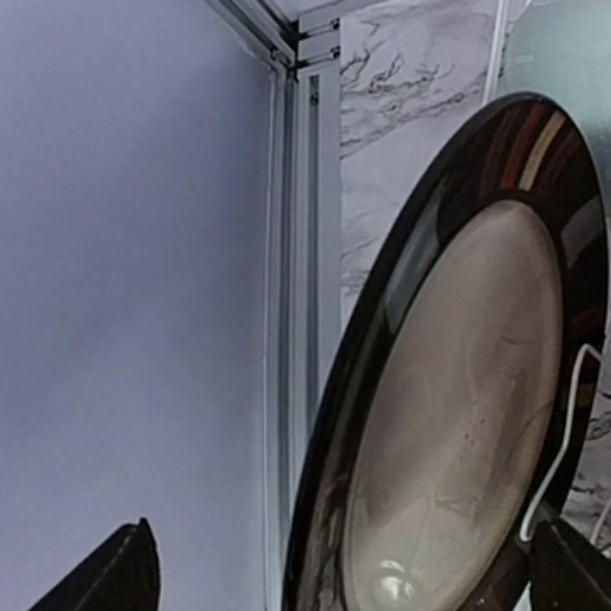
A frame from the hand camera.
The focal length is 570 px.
tcp to the mug @ (x=588, y=48) along the approach axis, how far
[A] 17.3cm
[B] 32.3cm
A
My fingers vs the mug @ (x=588, y=48): how far apart, left to right?
[A] left 10.6cm
[B] right 10.6cm
B
up or down in the picture so the gripper points at the mug @ (x=588, y=48)
[A] down
[B] up
B
